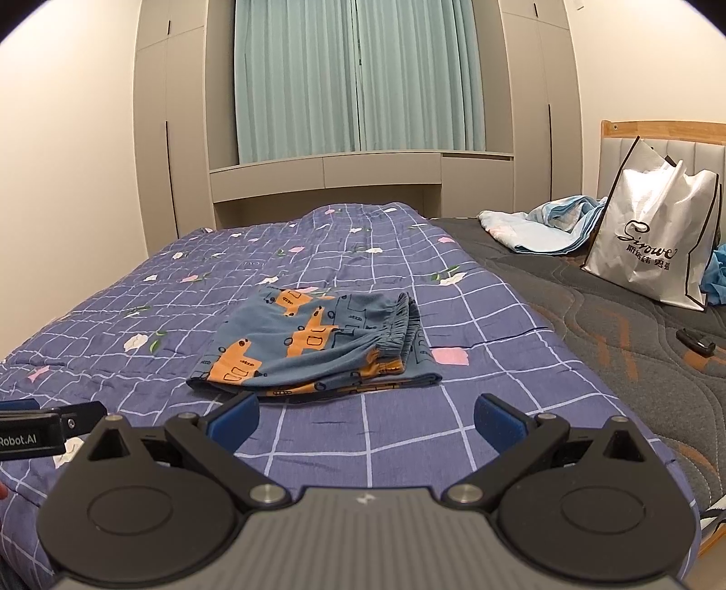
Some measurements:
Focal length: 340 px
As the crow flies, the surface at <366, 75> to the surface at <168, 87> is 131.3cm.
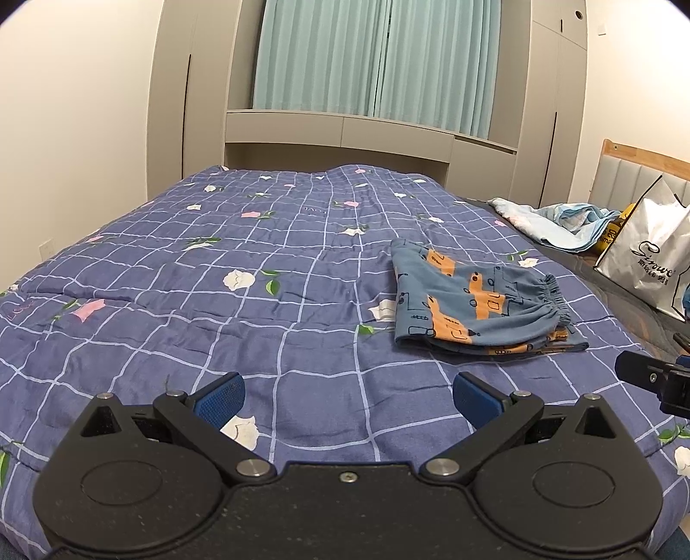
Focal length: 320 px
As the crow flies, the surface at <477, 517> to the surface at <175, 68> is 219.2cm.
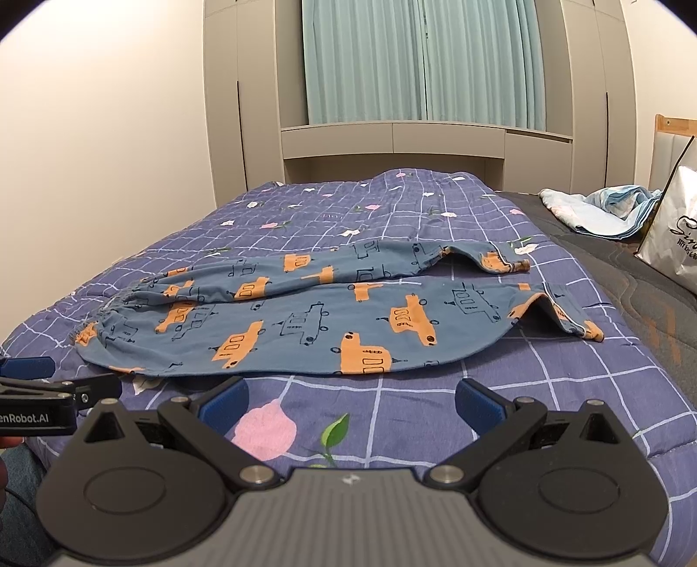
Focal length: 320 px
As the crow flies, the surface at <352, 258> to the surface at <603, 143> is 202.7cm.
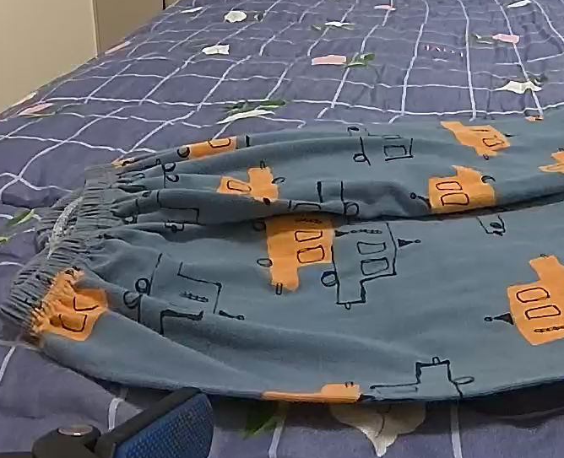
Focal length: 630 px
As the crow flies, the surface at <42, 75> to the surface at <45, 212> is 155.3cm.
